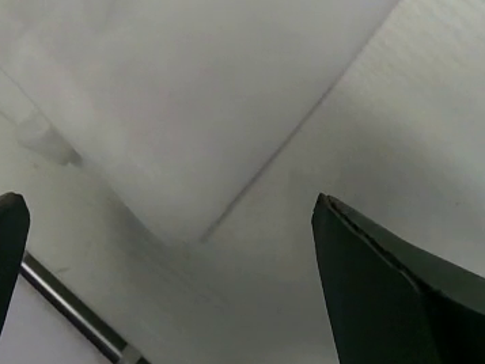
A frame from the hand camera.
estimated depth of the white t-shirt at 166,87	189 millimetres
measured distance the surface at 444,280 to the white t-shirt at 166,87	125 millimetres
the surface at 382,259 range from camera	102 millimetres
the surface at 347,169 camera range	183 millimetres
